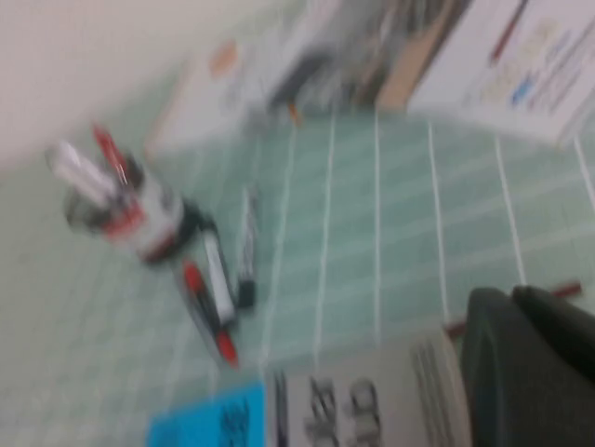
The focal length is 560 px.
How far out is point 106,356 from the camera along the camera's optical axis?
55.2cm

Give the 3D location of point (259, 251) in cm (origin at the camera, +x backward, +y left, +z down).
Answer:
(-50.2, 2.7, 2.0)

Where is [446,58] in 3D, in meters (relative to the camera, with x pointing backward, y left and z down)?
(-0.467, -0.129, -0.142)

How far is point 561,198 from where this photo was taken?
34.7 cm

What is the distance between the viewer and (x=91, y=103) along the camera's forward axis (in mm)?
956

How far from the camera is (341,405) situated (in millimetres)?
331

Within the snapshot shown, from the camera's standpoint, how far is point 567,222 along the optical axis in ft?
1.101

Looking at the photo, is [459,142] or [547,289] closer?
[547,289]

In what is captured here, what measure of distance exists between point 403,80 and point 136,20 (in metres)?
0.506

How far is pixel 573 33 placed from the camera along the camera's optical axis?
0.402m

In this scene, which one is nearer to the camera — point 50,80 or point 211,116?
point 211,116

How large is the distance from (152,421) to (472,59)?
373mm

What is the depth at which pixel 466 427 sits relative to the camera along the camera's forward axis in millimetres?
283

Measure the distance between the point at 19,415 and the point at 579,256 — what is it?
549 millimetres

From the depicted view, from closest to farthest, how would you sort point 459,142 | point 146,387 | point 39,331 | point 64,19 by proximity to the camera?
point 459,142 < point 146,387 < point 39,331 < point 64,19

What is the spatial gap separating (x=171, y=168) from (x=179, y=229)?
0.168 metres

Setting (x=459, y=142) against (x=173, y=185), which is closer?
(x=459, y=142)

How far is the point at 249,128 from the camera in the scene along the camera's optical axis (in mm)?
628

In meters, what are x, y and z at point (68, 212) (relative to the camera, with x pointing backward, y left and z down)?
(-0.561, 0.220, -0.017)

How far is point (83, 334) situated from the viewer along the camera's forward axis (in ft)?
1.970

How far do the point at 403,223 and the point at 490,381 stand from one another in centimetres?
32.5

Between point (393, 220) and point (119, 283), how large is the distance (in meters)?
0.332

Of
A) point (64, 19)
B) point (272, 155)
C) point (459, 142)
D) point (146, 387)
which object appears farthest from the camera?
point (64, 19)
